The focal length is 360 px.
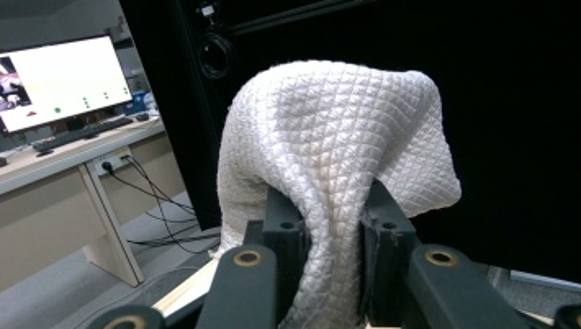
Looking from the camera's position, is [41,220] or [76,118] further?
[76,118]

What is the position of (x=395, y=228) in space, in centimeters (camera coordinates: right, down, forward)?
(2.4, 1.5, 8.0)

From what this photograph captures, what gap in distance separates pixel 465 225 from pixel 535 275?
1.007 feet

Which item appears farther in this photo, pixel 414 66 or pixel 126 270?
pixel 126 270

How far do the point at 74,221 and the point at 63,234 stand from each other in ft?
0.22

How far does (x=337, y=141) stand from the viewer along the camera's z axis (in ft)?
0.30

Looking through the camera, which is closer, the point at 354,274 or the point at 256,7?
the point at 354,274

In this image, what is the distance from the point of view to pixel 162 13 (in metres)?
1.38

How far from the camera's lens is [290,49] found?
4.151 ft

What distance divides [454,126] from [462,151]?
0.08 meters

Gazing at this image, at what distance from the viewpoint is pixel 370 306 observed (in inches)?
3.27

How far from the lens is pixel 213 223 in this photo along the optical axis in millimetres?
1743

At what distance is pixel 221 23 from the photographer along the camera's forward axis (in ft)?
4.50

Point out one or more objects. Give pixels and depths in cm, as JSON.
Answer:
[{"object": "white quilted cloth", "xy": [333, 144], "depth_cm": 9.3}]

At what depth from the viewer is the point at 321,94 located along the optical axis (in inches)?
3.68

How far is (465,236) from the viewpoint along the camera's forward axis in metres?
1.18

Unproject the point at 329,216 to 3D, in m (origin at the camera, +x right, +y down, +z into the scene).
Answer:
(0.010, 0.013, 0.089)

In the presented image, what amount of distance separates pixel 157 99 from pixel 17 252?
818 mm
